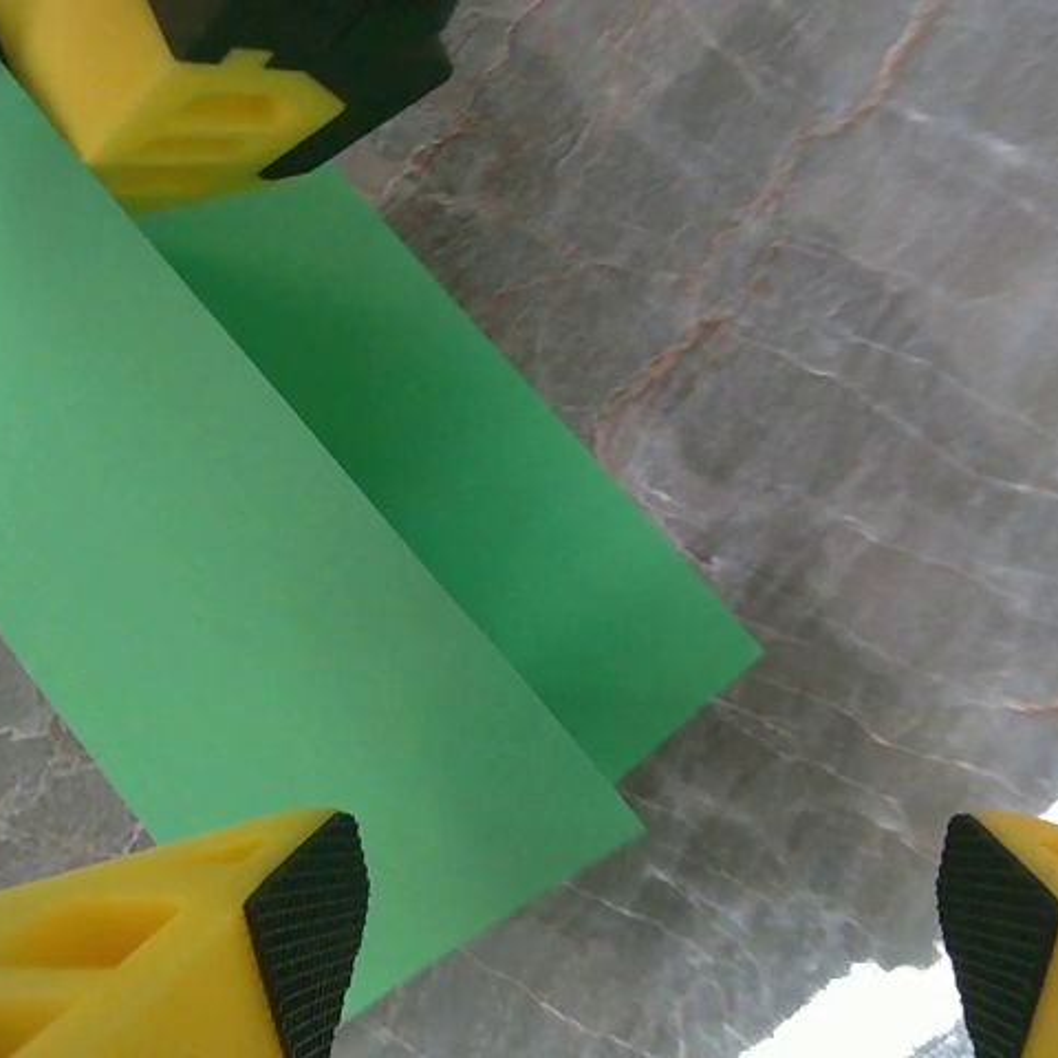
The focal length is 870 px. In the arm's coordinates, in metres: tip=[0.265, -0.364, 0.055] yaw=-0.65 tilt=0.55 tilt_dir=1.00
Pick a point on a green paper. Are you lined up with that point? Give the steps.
Green paper: at (89, 347)
Going straight down, the gripper lands at: (666, 781)
Offset right in the picture ≈ -0.058 m
Offset up in the picture ≈ 0.055 m
Picture right, in the arm's axes = (cos(yaw), sin(yaw)) = (cos(-0.65), sin(-0.65)) = (0.796, -0.605)
Picture up, in the arm's axes = (-sin(yaw), cos(yaw)) = (0.605, 0.796)
Move = offset right × picture right + offset up × picture up = -0.058 × (0.796, -0.605) + 0.055 × (0.605, 0.796) = (-0.013, 0.079) m
Target = tip + move = (0.265, -0.364) + (-0.013, 0.079) = (0.252, -0.285) m
Distance to move = √((-0.013)² + 0.079²) = 0.080 m
Lined up (within 0.02 m)? 0.080 ≥ 0.02, so no
